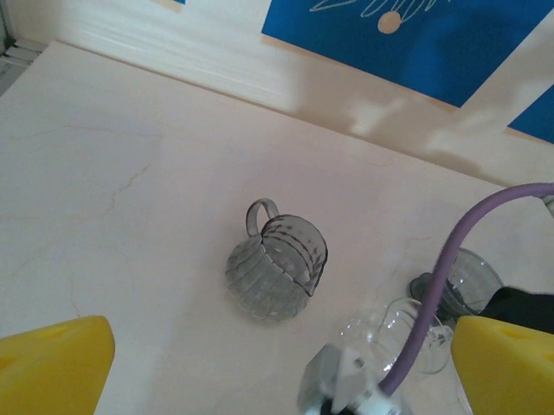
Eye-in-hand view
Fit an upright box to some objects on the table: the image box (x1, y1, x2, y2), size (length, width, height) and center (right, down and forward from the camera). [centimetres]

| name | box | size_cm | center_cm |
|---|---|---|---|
| gray glass pitcher | [226, 199, 328, 322] | [9.6, 9.5, 9.6] | [-0.6, 6.8, 38.8] |

